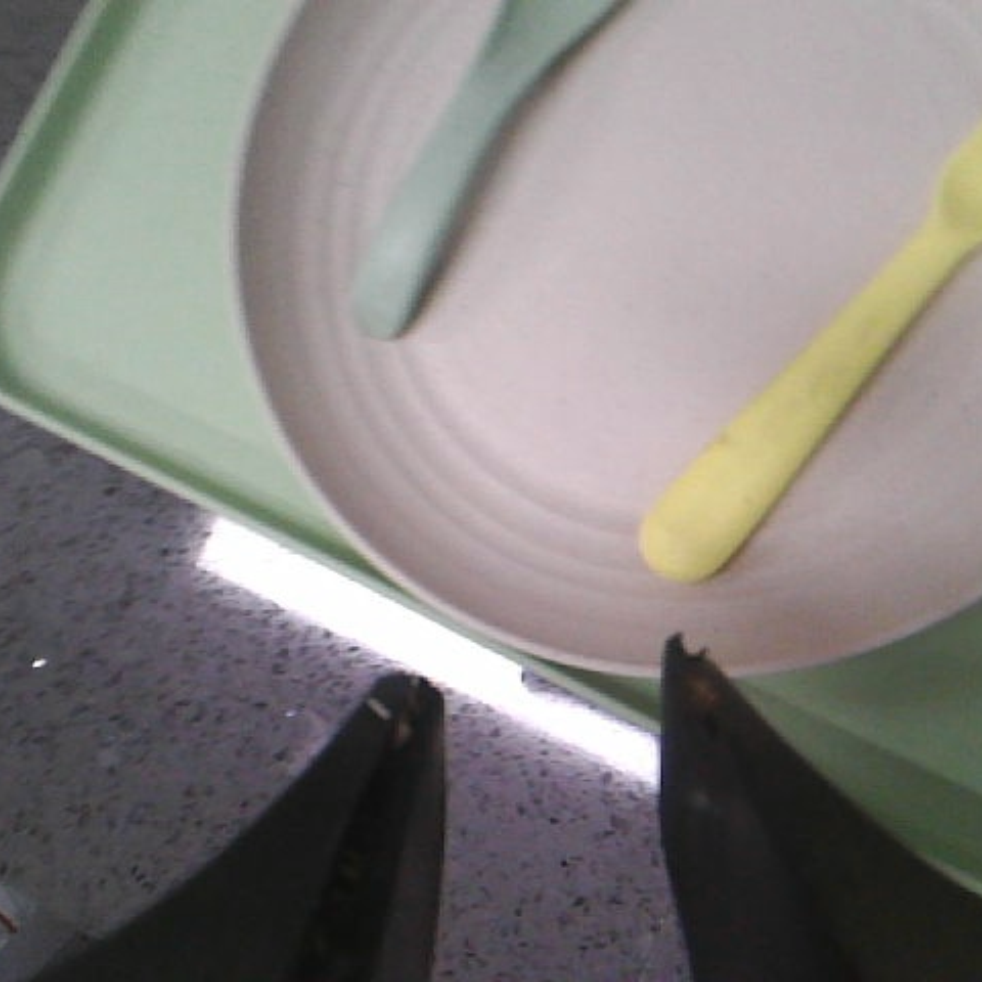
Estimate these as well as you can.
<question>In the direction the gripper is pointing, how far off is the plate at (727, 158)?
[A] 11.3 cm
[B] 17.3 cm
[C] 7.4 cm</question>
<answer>[B]</answer>
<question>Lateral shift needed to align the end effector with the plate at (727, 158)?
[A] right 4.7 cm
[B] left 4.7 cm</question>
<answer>[A]</answer>
